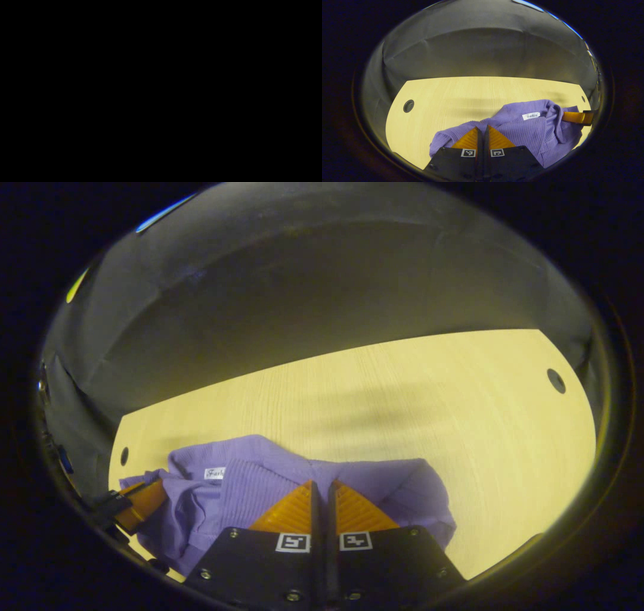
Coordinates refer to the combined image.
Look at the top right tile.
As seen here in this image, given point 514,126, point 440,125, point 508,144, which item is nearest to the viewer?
point 508,144

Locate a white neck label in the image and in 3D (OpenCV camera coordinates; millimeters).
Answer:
[531,116], at (114, 63, 158)

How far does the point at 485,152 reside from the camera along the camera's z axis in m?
0.065

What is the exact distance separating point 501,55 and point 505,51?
0.069 feet

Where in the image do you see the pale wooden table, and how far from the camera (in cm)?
(462, 96), 23.4 cm

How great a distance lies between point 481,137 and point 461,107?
12.2 centimetres

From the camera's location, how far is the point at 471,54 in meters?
0.234

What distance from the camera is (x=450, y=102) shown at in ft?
0.706

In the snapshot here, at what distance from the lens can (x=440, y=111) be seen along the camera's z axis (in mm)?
192

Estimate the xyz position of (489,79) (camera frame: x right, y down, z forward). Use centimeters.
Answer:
(2.2, -5.7, 29.6)

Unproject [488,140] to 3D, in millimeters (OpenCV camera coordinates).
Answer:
(7, 73, 90)

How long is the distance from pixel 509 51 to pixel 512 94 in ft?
0.527

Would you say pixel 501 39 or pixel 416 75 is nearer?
pixel 501 39

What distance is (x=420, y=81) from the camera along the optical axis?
0.290 metres

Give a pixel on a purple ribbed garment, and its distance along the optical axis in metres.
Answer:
(523, 128), 0.128 metres

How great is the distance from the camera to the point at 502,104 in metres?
0.215

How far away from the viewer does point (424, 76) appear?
294 mm

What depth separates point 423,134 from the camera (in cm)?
13.4

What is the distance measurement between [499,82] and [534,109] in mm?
161

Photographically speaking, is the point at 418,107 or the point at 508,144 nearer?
the point at 508,144
